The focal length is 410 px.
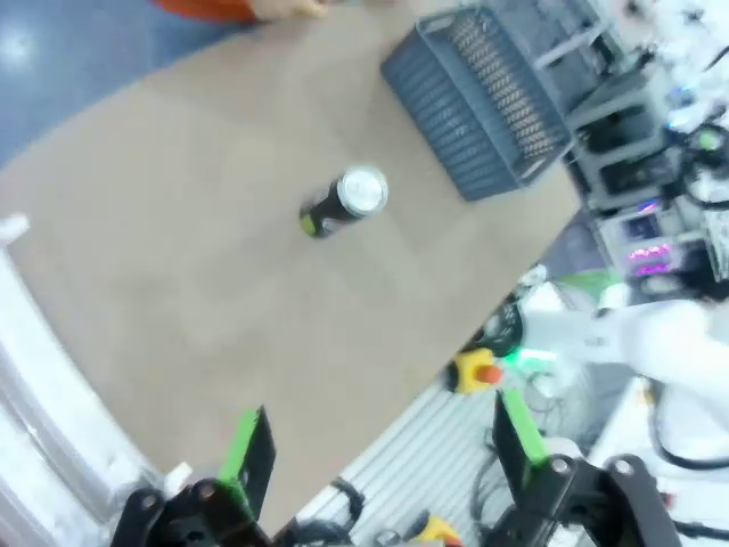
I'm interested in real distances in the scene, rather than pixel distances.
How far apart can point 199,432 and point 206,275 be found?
7.52 inches

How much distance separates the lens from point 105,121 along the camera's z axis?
423mm

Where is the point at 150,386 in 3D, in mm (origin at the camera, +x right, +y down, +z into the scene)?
(-249, 124, 427)

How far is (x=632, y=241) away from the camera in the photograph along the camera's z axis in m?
2.336

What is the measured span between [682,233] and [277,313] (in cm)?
258.0

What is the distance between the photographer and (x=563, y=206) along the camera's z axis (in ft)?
2.692

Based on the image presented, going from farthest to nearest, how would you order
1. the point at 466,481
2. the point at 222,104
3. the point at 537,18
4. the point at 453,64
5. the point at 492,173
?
the point at 537,18, the point at 466,481, the point at 453,64, the point at 492,173, the point at 222,104

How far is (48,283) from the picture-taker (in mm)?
379

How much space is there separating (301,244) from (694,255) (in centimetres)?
258.3

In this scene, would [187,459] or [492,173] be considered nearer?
[187,459]

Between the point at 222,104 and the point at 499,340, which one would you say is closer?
the point at 222,104

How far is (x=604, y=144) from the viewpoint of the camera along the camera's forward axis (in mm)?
2076

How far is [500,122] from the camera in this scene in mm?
733

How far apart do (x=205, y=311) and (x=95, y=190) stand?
20.3 cm

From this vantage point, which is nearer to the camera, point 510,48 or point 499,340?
point 510,48

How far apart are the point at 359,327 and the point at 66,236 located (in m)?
0.398

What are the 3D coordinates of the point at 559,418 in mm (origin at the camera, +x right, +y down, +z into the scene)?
(501, 357, 945)

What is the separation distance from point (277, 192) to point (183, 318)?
0.659 feet

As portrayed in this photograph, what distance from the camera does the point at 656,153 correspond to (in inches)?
71.74

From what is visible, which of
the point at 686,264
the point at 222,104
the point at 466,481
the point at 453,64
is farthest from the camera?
the point at 686,264

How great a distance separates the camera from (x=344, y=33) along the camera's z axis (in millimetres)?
596

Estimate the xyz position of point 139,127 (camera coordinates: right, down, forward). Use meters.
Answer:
(-0.285, -0.193, 0.444)

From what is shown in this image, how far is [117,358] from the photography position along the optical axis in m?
0.412
